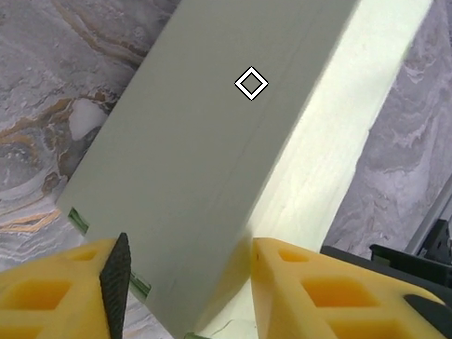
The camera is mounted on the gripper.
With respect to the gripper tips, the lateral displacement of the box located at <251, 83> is 2.0 centimetres right.
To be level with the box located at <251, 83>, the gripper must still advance 4.0 centimetres.
